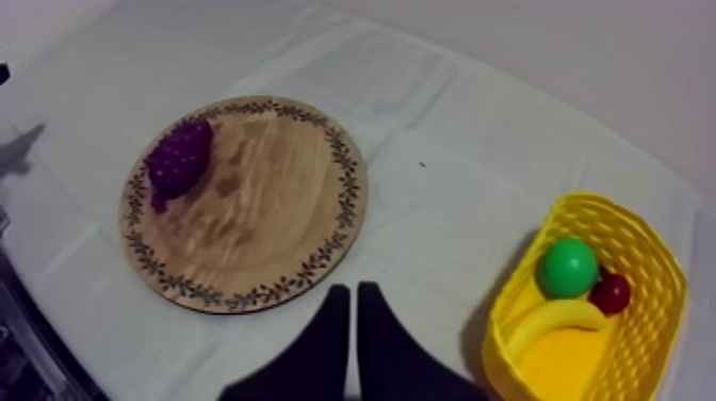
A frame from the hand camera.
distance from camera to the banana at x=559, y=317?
About 38.3 cm
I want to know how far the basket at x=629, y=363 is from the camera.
About 34.3 cm
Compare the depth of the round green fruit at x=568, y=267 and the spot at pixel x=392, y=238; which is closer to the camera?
The round green fruit at x=568, y=267
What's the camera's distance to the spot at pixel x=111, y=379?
About 34.5 cm
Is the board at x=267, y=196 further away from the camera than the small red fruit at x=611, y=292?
Yes
